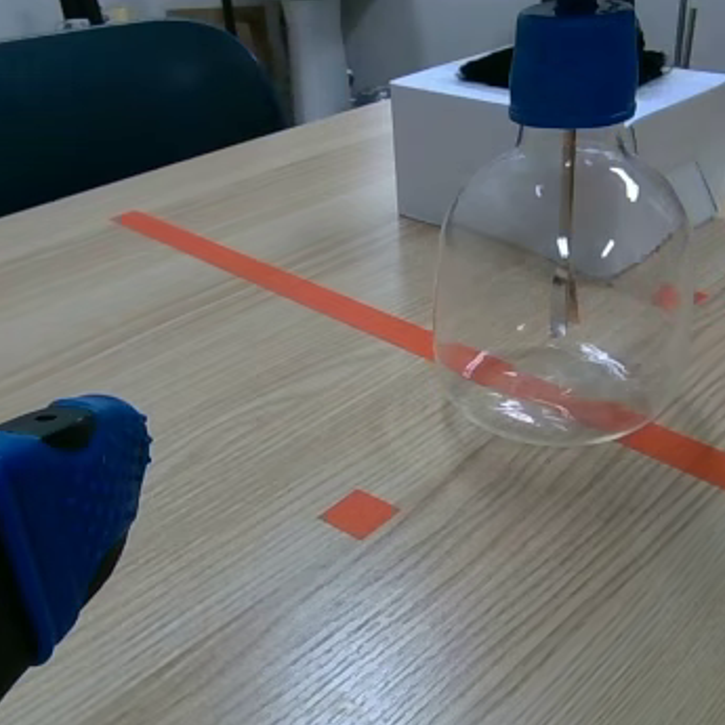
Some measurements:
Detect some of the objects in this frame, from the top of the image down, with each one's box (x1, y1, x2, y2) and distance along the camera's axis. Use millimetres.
black cloth: [458, 27, 666, 88], 463 mm
orange tape: [322, 490, 399, 540], 282 mm

